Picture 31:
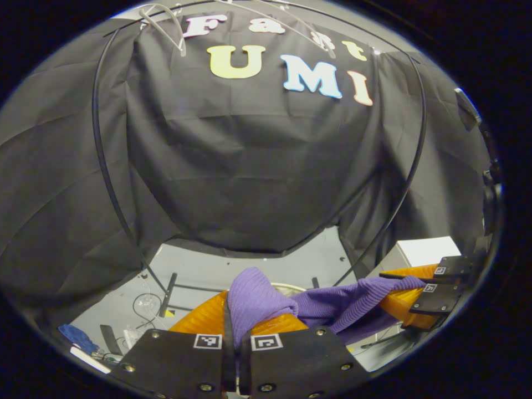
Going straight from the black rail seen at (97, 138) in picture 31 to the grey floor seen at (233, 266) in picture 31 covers 1.130 meters.
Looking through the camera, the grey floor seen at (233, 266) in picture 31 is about 1.126 meters away.
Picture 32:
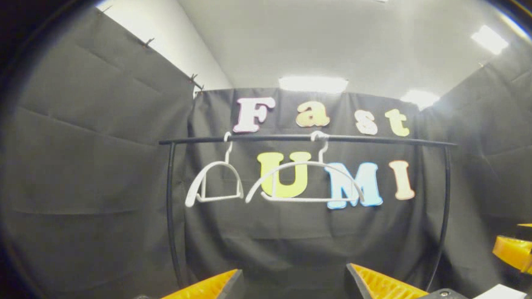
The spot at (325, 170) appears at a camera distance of 1.156 meters.
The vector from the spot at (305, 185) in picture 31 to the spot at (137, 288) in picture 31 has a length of 1.376 meters.
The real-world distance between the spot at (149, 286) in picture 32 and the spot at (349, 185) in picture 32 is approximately 1.458 meters.
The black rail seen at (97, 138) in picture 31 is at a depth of 0.304 meters.
